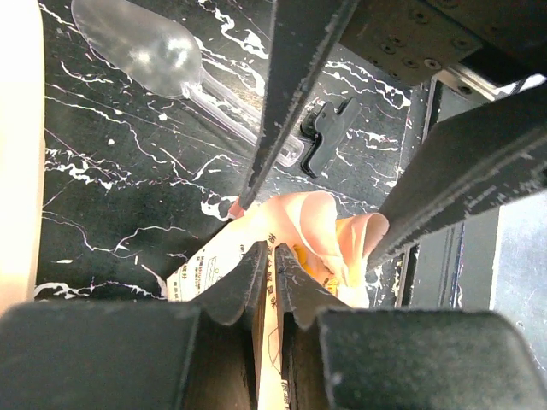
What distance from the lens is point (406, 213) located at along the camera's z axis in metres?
0.120

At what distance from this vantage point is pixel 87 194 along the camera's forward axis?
0.877 feet

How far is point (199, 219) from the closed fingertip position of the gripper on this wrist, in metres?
0.162

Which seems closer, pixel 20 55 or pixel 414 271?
pixel 20 55

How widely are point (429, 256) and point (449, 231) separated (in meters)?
0.045

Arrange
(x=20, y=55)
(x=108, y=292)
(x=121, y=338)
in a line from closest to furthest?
(x=121, y=338) < (x=20, y=55) < (x=108, y=292)

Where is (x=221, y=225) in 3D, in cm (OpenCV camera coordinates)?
(-4.8, 1.5, 30.3)

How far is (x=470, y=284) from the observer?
1.303 ft

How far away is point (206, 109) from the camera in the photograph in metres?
0.307

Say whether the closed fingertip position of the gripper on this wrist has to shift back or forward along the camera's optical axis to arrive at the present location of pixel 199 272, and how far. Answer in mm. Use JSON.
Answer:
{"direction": "forward", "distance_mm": 47}

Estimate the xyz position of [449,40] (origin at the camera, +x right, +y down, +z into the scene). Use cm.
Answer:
(5.3, -5.1, 10.0)

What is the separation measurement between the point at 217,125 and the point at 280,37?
234mm

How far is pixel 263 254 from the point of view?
0.127 m

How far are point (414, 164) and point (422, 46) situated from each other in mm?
44

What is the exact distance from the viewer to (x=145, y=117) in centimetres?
29.0

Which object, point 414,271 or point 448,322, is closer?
point 448,322

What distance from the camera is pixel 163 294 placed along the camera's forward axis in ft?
0.916

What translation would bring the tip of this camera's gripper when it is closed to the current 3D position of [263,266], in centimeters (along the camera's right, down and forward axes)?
(-0.2, 0.1, -3.2)

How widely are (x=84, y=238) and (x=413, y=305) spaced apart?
33.4 cm

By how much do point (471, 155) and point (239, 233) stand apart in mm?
119

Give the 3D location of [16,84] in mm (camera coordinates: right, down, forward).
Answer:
(-142, -68, 182)

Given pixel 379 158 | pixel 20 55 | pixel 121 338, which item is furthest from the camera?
pixel 379 158

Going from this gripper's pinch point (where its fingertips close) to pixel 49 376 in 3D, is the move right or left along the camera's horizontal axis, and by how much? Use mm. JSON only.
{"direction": "left", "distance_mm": 19}

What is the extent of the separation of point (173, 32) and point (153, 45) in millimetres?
28

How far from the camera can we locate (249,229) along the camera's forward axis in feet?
0.576

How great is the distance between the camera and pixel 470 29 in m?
0.092
